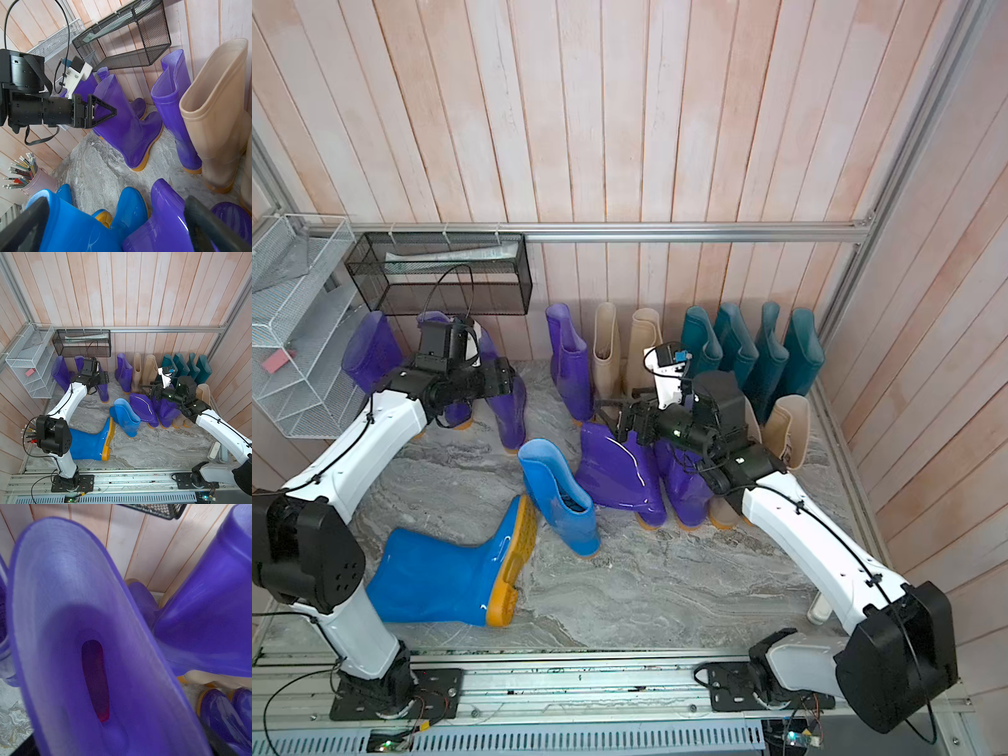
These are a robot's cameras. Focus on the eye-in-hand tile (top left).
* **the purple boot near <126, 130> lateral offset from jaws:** right by 2.5 cm
